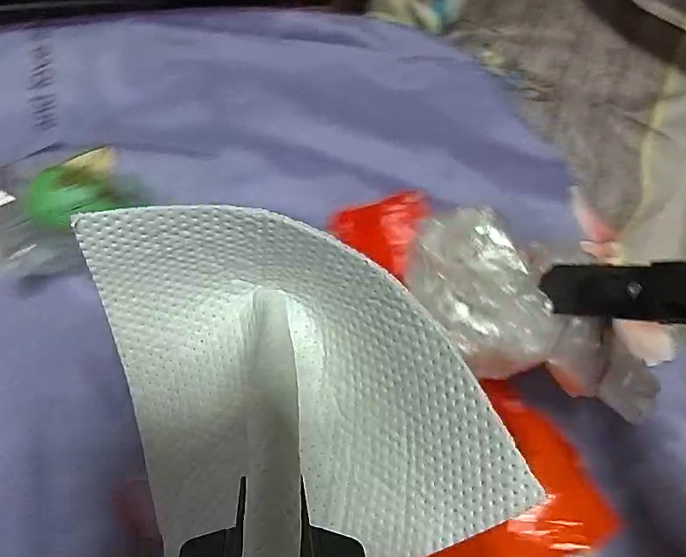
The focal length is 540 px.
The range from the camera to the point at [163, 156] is 29.6 cm.
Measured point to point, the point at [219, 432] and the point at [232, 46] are 36.4 cm apart.
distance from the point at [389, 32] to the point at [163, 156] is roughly 28.5 cm
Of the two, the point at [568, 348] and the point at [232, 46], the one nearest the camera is the point at [568, 348].
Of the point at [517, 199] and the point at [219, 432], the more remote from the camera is the point at [517, 199].
